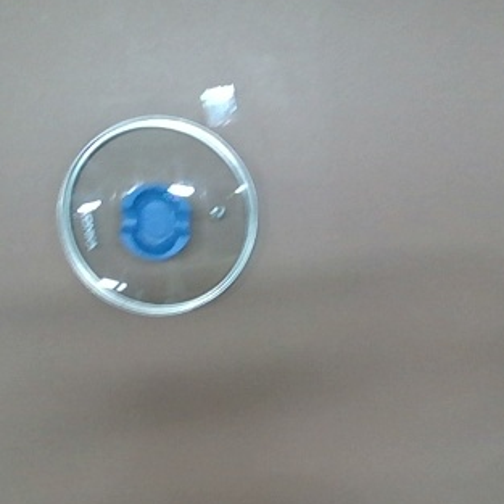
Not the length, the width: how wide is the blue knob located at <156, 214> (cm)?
Best guess: 5.4cm.
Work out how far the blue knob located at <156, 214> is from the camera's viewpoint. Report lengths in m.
The blue knob located at <156, 214> sits about 0.497m away.
